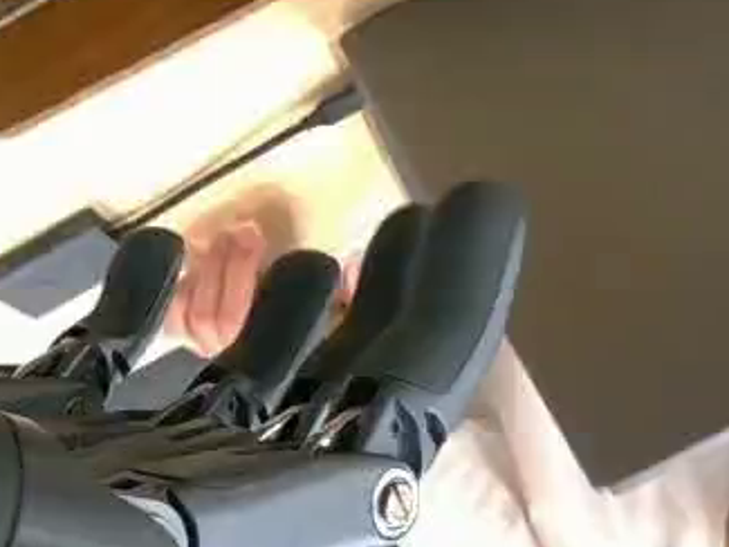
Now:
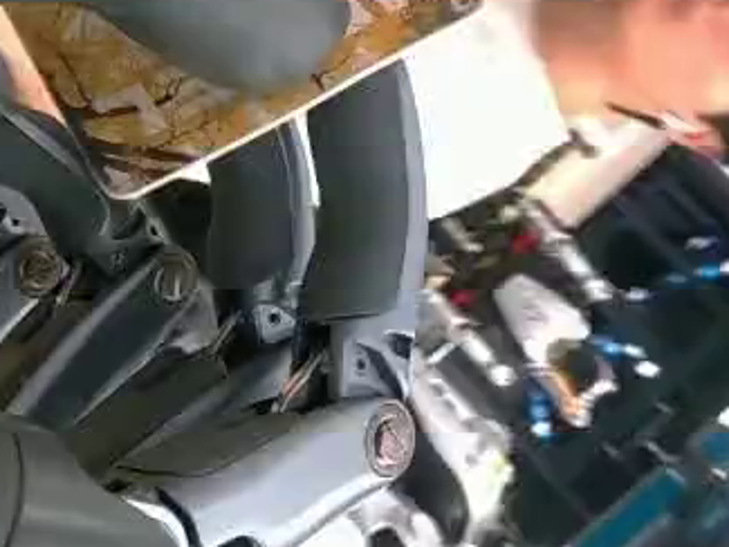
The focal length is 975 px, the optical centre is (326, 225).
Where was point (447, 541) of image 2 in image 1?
out of view
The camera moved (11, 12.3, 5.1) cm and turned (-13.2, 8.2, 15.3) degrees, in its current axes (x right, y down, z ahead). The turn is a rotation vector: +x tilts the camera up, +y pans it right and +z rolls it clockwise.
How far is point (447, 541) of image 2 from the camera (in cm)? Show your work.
In image 1: out of view, so can't triangulate
Depth ≈ 188.5 cm
